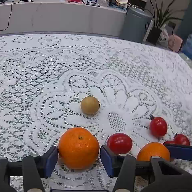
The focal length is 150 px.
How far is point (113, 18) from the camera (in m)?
1.277
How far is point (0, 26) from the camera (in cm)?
107.6
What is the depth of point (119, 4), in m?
1.276
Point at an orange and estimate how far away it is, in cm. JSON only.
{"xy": [78, 147], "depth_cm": 13.8}
